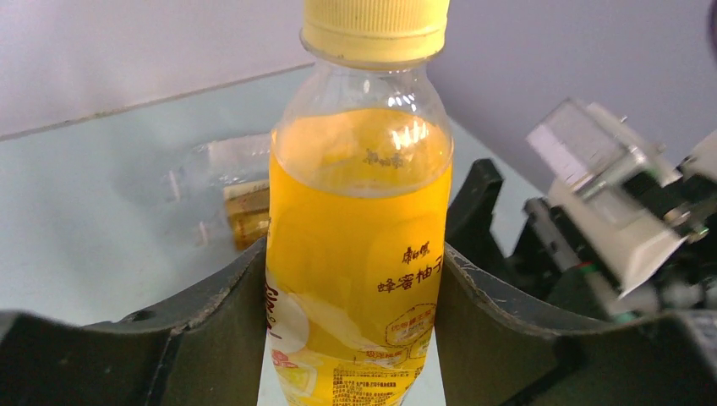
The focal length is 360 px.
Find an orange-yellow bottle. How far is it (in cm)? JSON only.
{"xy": [362, 162], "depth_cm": 8.7}
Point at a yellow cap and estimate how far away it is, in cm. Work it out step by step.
Position in the image: (386, 31)
Edges: (302, 31), (444, 31)
Size in pixels = 444 - 302 = 142 px
Actual size ≈ 3.0 cm
Depth = focal length × actual size / size in pixels = 360 × 3.0 / 142 = 7.6 cm
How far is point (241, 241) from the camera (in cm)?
43.3
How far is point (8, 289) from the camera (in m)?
0.38
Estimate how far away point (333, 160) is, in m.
0.09
